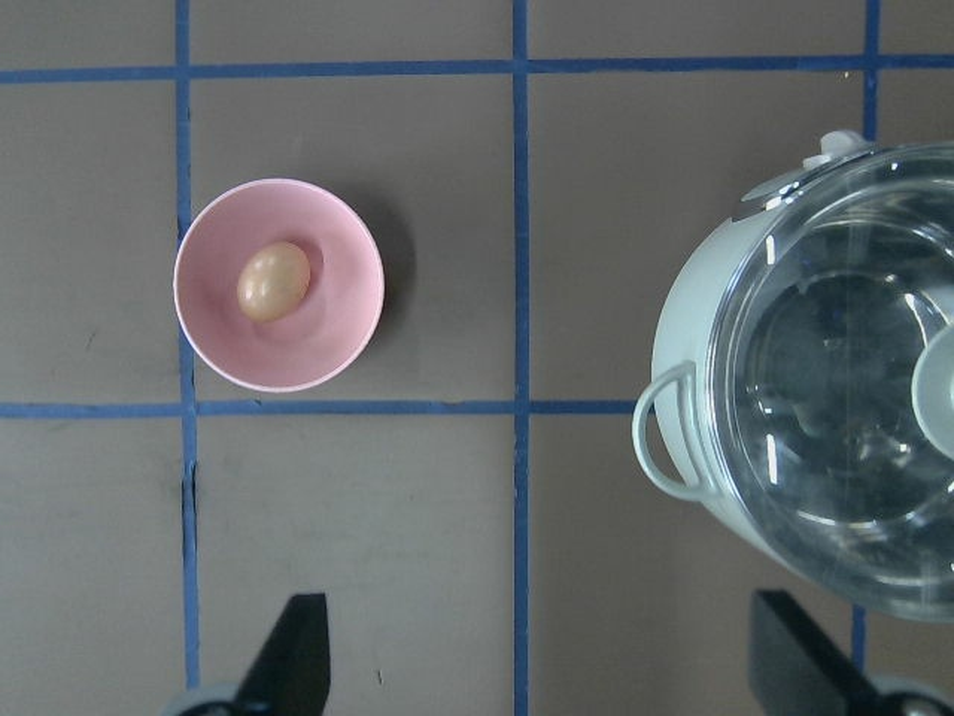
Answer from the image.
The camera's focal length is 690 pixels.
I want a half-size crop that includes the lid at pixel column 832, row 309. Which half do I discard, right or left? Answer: left
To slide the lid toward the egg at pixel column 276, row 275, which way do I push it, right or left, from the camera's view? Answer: left
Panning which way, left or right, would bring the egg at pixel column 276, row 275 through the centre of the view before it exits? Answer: left
